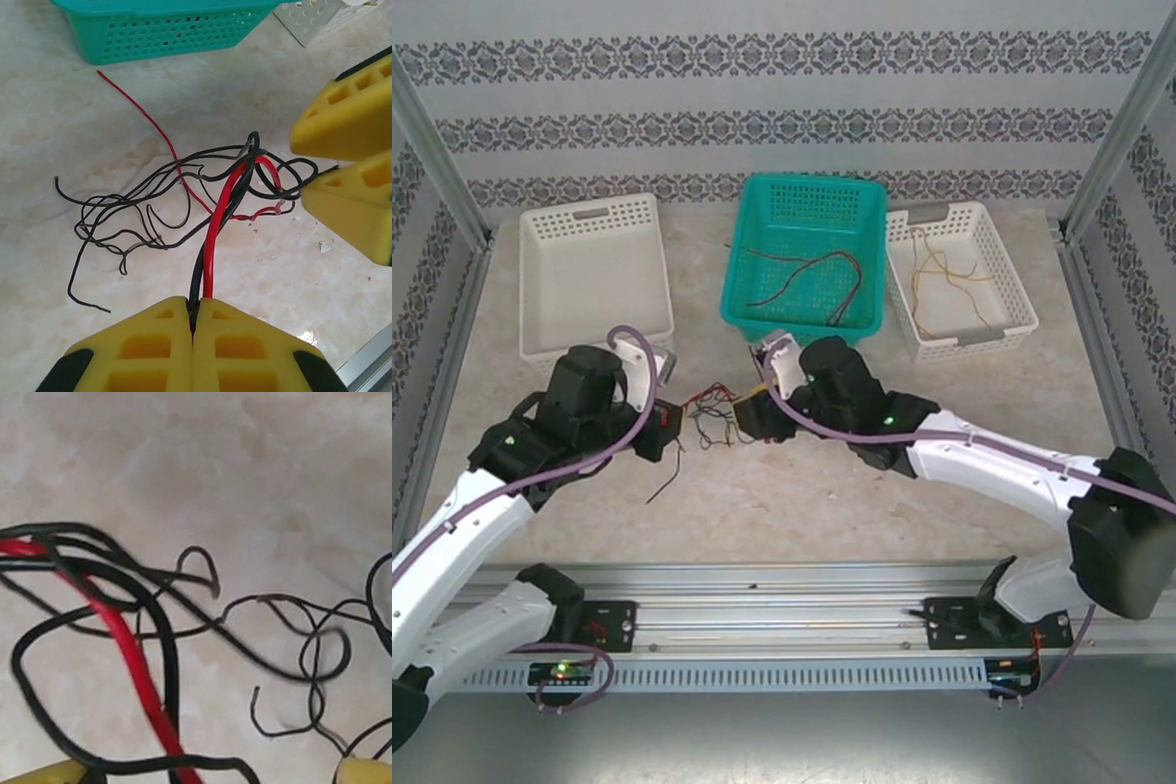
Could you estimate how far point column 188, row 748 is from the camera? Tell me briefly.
It's about 29.3cm away.
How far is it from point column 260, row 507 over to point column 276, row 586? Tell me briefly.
About 5.1cm apart.
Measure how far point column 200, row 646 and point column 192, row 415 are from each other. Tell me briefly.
About 15.9cm, straight-line.
